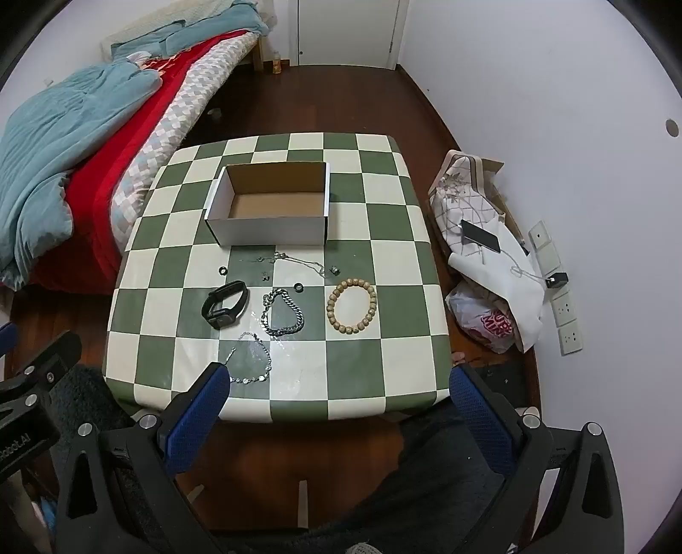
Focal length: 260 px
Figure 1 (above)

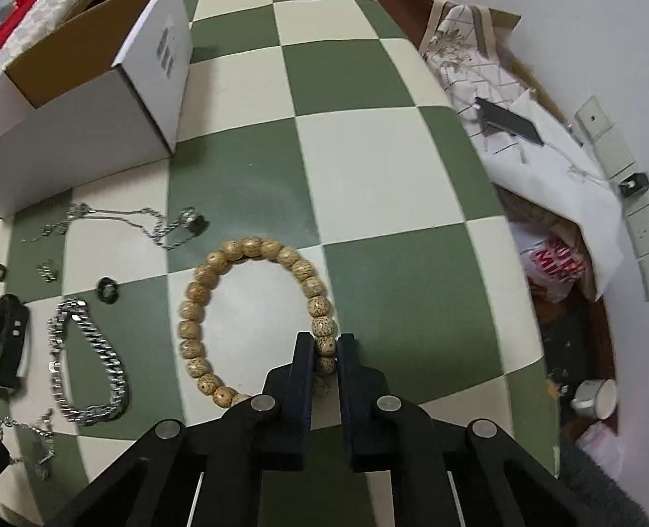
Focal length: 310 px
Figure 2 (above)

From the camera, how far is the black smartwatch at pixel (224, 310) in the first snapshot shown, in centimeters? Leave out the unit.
32.1
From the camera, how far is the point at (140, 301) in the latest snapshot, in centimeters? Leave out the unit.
13.0
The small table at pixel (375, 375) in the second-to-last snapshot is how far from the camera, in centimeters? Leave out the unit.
33.2
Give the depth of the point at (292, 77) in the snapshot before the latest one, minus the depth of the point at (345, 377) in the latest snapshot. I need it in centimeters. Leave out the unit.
141.8
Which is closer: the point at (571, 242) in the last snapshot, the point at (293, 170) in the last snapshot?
point at (293, 170) in the last snapshot
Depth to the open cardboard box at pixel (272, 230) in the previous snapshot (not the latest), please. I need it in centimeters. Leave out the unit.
36.3
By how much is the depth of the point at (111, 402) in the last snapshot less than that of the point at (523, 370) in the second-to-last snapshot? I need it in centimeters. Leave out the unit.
63.3
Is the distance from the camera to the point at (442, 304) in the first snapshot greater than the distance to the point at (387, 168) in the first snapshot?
no
